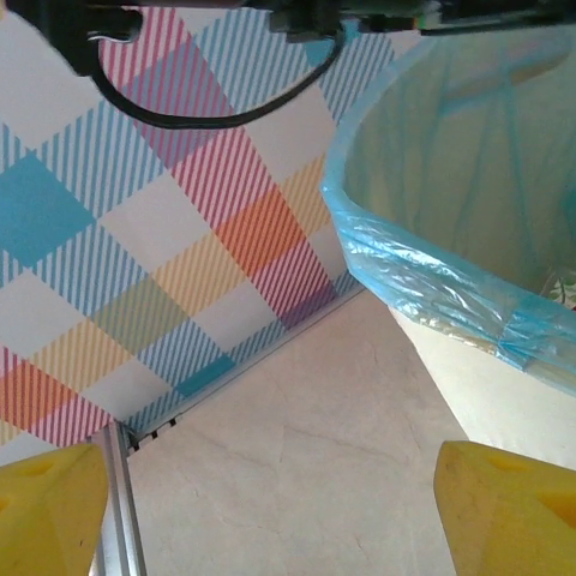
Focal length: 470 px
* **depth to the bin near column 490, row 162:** 13.3 inches
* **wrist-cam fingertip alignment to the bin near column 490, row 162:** 6.4 inches to the right; 0.2 inches up
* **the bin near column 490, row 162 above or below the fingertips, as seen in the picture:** above
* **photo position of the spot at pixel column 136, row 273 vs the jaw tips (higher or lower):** higher
